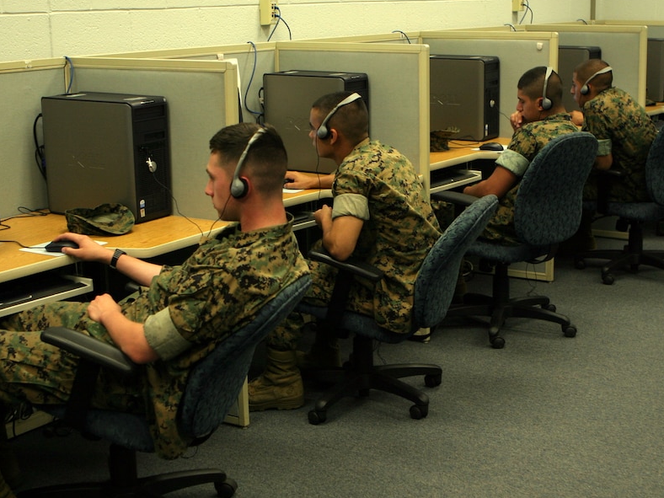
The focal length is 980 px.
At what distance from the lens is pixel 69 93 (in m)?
3.15

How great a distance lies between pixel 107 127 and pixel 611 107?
230 centimetres

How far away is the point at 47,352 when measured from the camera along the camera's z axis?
2169 mm

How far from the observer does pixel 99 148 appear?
9.60 feet

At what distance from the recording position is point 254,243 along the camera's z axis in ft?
6.92

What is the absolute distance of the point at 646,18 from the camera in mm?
6166

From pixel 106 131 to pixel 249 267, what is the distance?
3.47 feet

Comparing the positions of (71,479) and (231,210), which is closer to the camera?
(231,210)

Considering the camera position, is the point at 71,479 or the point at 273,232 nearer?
the point at 273,232

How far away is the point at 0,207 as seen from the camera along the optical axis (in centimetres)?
299

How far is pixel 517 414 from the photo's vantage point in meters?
3.04

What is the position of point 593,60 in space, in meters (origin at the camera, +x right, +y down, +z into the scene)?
(1.16, -0.84, 4.33)

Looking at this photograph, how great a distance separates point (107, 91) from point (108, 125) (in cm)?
24

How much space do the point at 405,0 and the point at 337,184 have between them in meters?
2.17

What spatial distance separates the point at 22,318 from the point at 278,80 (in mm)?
1608

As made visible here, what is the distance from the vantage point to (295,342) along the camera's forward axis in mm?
3146

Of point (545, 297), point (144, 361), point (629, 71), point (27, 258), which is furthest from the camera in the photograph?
point (629, 71)

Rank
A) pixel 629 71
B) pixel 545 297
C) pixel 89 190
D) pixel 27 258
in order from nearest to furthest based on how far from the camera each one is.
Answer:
pixel 27 258 → pixel 89 190 → pixel 545 297 → pixel 629 71

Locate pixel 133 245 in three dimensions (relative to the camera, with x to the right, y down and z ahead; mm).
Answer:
(-530, -9, 2658)

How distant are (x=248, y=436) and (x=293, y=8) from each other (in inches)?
77.9

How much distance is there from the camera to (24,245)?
267cm

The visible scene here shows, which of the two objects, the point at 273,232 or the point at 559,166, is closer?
the point at 273,232

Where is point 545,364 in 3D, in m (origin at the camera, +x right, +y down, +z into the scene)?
(0.76, 0.41, 3.47)
